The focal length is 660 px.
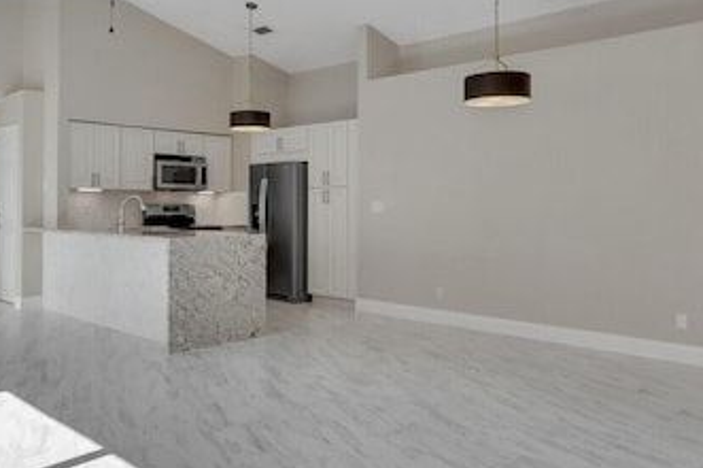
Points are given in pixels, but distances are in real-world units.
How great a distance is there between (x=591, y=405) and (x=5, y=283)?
20.4 feet

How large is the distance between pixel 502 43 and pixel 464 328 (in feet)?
9.44

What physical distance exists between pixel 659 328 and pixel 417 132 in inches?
110

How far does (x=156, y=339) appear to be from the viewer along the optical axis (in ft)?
18.4

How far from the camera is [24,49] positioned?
7215 mm

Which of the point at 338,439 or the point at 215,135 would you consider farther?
the point at 215,135

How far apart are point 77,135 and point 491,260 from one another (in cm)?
458

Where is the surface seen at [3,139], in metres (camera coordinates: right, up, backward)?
(-4.12, 1.10, -7.23)

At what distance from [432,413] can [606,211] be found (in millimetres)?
2770

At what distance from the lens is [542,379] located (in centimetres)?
503

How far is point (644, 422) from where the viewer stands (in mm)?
4209

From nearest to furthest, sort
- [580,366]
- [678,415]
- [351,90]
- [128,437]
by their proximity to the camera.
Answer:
[128,437], [678,415], [580,366], [351,90]

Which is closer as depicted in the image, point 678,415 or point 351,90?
point 678,415

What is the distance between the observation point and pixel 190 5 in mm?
7367

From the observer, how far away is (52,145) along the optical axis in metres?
6.88

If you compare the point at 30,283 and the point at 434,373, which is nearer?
the point at 434,373

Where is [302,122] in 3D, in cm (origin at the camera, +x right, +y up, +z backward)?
(-68, 152, -886)

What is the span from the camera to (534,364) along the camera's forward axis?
5458mm

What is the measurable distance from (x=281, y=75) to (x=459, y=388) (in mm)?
5550

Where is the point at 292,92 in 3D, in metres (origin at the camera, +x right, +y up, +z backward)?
(-0.84, 1.97, -9.01)

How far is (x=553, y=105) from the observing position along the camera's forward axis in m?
6.19

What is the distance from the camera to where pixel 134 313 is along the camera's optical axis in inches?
228

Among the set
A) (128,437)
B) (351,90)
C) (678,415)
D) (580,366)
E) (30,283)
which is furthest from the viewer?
(351,90)
